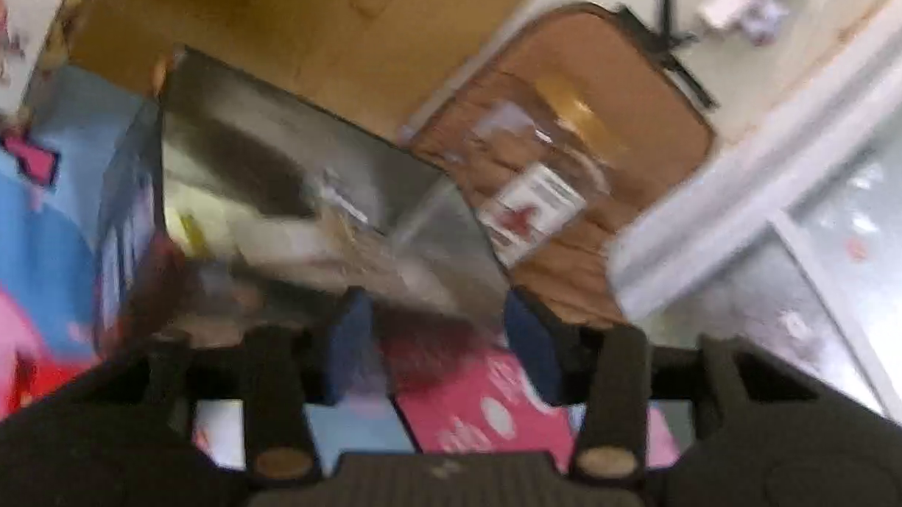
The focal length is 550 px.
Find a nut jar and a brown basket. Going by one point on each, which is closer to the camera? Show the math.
Nut jar: pixel (540, 152), depth ≈ 38.4 cm
Brown basket: pixel (581, 43), depth ≈ 43.8 cm
Compare the depths: 38.4 < 43.8
Closer: nut jar
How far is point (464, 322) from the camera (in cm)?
24.5
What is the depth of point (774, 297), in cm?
56.4
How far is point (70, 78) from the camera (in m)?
0.259
